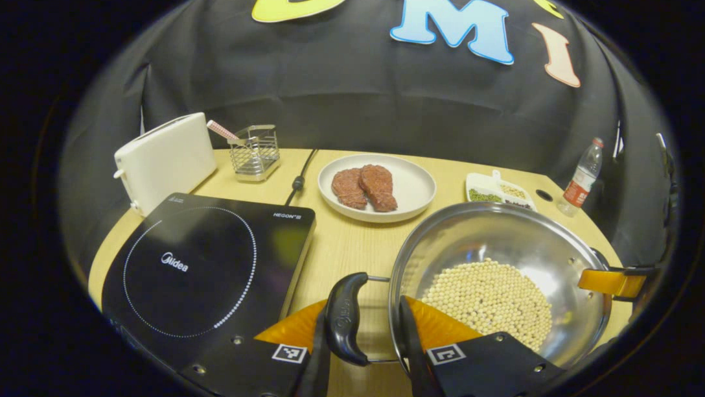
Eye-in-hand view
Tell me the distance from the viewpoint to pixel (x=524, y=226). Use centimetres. 20.9
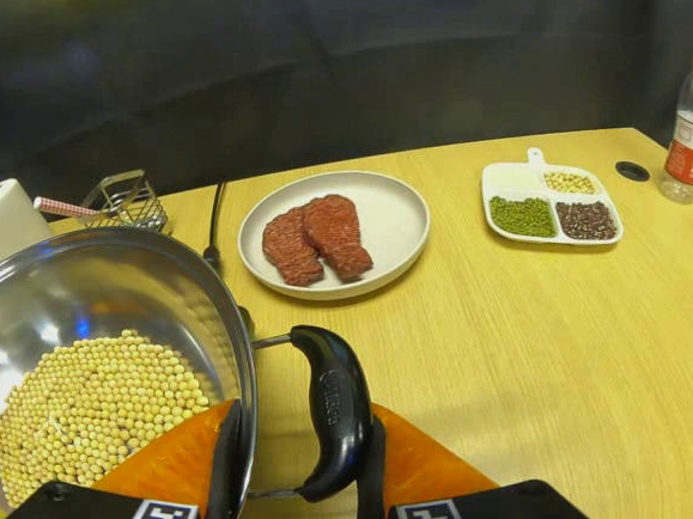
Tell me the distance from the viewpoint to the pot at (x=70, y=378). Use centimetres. 19.5
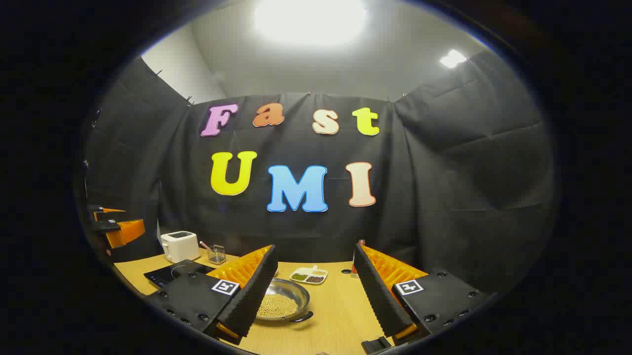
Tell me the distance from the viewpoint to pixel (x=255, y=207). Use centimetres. 91.1
